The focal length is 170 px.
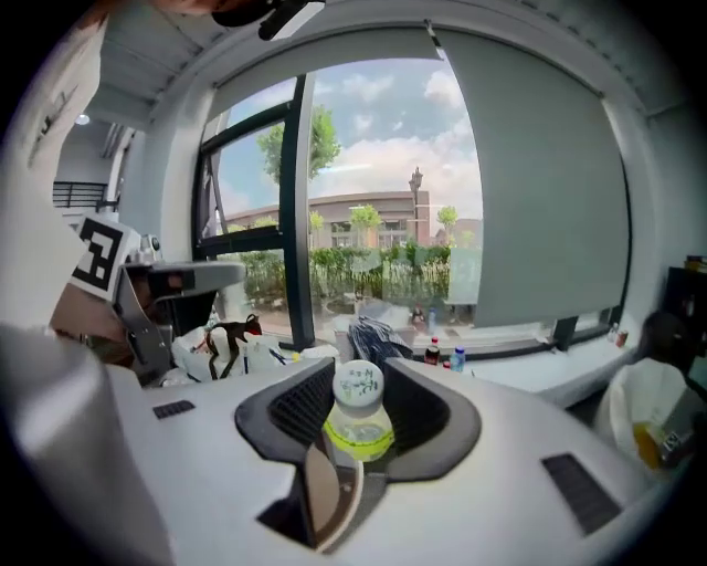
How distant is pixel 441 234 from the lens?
25.63 inches

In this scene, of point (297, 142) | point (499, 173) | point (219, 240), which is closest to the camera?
point (499, 173)

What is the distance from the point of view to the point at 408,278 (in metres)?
0.743

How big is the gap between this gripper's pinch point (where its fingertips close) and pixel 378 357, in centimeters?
58.3

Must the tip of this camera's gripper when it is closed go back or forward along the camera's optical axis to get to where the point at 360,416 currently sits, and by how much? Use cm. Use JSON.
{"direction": "back", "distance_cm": 2.0}

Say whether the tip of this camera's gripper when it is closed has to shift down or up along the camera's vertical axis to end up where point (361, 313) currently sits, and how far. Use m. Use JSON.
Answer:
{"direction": "down", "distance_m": 0.125}

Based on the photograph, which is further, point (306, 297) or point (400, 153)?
point (306, 297)

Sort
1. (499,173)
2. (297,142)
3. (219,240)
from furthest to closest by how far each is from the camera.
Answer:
(219,240) > (297,142) > (499,173)

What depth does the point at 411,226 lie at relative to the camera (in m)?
0.675

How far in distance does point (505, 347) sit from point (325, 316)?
41.54 inches

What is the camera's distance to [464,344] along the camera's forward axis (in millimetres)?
811

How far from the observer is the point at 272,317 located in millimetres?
1057

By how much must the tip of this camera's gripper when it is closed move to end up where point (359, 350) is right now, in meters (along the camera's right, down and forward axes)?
(0.012, 0.232, 0.521)

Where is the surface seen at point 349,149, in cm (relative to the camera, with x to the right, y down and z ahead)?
(-4.0, -59.1, 65.0)

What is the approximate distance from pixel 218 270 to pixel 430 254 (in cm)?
72.9

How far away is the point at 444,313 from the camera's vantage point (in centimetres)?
75.0

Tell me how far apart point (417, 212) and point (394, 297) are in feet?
1.317

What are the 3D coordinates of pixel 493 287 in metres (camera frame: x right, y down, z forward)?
(0.566, 0.038, 0.587)

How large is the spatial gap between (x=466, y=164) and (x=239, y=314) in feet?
5.671

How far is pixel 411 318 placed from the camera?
0.800 meters

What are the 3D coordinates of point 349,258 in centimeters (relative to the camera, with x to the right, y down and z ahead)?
(-4.1, -9.8, 77.7)

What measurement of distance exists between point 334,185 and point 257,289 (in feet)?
2.725

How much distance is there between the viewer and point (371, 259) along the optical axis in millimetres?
753

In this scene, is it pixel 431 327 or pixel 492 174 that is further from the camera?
pixel 431 327

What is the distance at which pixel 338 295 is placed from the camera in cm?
84.6

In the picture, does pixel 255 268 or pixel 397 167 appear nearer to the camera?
pixel 397 167

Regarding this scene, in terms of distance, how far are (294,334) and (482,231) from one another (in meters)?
1.018
